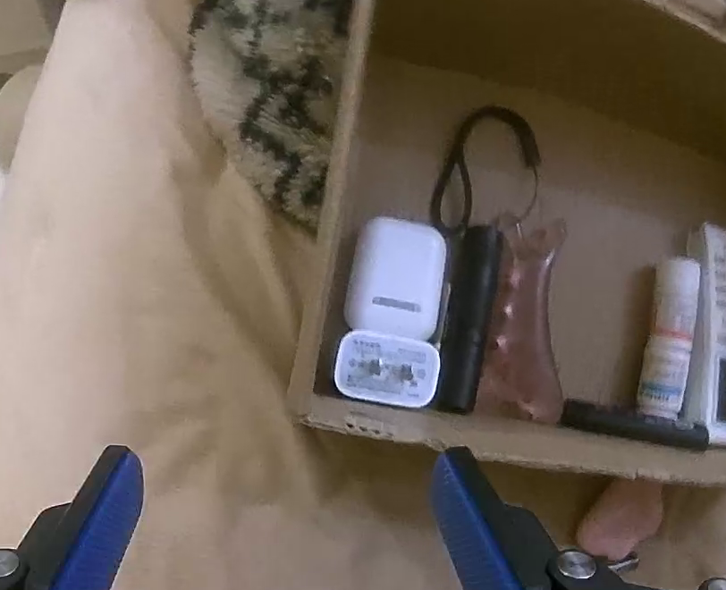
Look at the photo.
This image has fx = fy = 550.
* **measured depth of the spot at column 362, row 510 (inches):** 9
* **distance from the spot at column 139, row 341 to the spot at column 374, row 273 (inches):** 4
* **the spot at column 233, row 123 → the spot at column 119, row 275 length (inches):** 4
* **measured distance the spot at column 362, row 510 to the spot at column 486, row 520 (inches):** 6
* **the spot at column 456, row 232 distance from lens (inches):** 11
